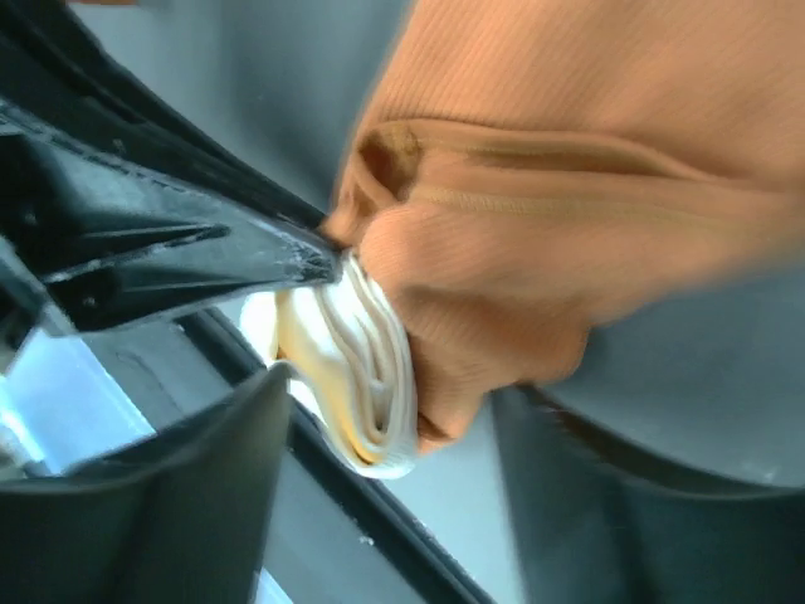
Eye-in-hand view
How much space is there between your fingertips and the orange cloth located at (566, 162)? Tell me briefly.
The distance from the fingertips to the orange cloth located at (566, 162) is 7.8 centimetres.
